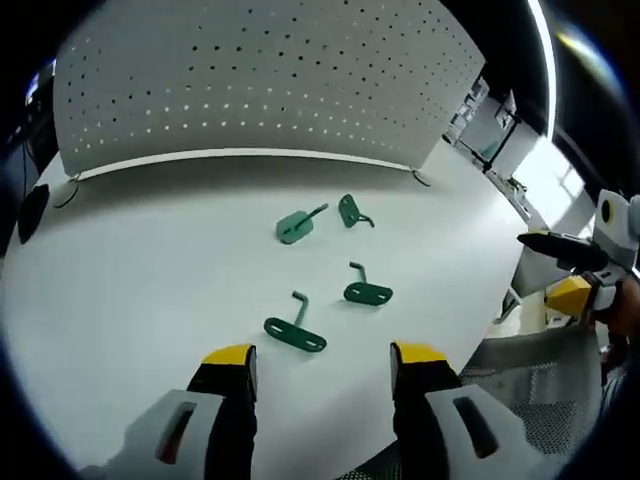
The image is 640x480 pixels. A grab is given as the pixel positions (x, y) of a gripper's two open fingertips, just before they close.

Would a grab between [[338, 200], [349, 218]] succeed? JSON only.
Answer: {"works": false, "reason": "finger_hits_object"}

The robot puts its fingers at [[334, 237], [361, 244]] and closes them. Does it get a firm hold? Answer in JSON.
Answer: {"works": false, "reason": "misses"}

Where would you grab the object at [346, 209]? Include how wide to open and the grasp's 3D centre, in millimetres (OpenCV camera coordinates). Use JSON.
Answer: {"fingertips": [[335, 197], [360, 233]], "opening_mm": 61, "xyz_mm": [31, -39, 251]}

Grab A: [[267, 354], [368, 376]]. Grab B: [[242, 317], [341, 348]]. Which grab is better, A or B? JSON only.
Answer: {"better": "B", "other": "misses"}

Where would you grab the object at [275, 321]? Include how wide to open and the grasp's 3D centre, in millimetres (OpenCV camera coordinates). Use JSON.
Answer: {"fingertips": [[285, 357], [298, 320]], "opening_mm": 31, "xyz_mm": [-21, 66, 141]}

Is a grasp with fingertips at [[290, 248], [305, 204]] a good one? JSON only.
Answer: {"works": false, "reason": "slips"}

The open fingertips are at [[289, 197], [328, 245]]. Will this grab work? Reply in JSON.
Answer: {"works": true}

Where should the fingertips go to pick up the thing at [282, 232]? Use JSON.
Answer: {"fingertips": [[266, 227], [326, 220]]}

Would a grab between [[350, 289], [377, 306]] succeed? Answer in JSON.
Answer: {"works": false, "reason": "too_narrow"}

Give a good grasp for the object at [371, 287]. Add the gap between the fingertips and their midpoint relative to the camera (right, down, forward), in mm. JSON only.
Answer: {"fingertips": [[361, 320], [368, 277]], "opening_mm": 46, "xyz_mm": [39, 46, 184]}

